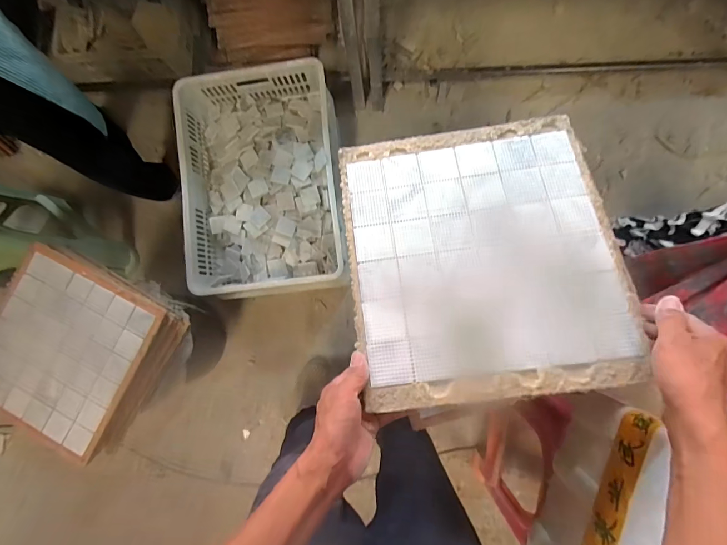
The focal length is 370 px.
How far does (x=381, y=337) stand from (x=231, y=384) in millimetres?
757

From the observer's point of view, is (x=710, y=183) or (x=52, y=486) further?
(x=710, y=183)

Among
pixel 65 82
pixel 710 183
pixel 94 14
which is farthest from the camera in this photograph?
pixel 710 183

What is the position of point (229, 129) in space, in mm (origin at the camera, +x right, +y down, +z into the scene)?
(-331, -352, 902)

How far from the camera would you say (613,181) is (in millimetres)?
1027

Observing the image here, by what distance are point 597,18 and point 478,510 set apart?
1.417m

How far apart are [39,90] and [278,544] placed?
2.558 ft

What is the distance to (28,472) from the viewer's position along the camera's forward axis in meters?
0.874

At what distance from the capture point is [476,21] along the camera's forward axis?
1.057m

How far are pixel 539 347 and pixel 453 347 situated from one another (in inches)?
3.67

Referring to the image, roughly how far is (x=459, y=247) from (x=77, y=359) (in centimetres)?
63.5

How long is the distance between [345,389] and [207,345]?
0.761 meters

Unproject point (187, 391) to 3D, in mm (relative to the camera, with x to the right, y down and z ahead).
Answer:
(-481, 326, 1000)

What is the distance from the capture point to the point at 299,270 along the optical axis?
0.915 m

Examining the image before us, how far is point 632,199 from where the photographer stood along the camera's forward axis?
40.15 inches

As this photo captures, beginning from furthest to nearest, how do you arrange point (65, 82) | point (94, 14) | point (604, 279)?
point (94, 14) → point (65, 82) → point (604, 279)

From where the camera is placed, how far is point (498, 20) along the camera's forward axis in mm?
1050

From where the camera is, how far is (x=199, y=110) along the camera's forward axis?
0.855 m

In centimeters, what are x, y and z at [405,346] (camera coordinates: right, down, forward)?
(4.8, 8.4, 41.6)

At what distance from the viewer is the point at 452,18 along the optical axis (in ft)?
3.483

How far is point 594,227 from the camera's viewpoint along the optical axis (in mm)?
434

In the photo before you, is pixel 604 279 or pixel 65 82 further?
pixel 65 82

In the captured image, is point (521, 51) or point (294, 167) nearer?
point (294, 167)
